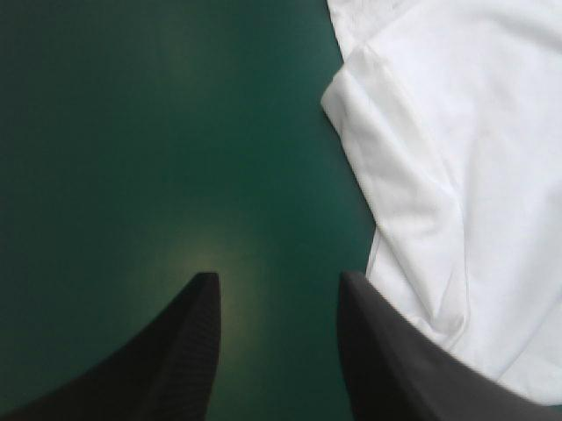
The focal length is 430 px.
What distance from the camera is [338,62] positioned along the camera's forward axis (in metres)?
0.330

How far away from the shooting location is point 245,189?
33.3cm

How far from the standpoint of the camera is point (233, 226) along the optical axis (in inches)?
13.06

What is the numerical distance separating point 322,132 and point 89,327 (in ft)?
0.787

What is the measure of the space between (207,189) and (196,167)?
0.067 ft

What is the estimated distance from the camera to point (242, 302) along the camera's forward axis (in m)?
0.323

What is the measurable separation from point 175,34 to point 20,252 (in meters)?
0.225

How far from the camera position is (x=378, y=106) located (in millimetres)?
311

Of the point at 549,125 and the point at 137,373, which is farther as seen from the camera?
the point at 549,125

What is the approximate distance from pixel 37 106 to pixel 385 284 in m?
0.328

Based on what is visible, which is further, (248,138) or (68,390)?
(248,138)

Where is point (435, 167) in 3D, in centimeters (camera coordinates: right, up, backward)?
(10.9, 1.4, -29.9)

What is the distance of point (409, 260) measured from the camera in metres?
0.293

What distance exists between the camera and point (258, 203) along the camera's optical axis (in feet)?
1.080

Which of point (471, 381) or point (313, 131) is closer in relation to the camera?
point (471, 381)

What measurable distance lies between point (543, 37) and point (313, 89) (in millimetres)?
160

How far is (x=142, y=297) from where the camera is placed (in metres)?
0.342

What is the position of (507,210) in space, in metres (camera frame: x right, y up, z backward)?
(0.152, -0.015, -0.290)

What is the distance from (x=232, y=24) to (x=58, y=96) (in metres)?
0.165

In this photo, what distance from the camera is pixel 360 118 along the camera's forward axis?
0.312 meters

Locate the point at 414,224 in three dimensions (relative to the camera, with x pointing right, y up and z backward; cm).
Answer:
(9.4, -2.5, -29.7)
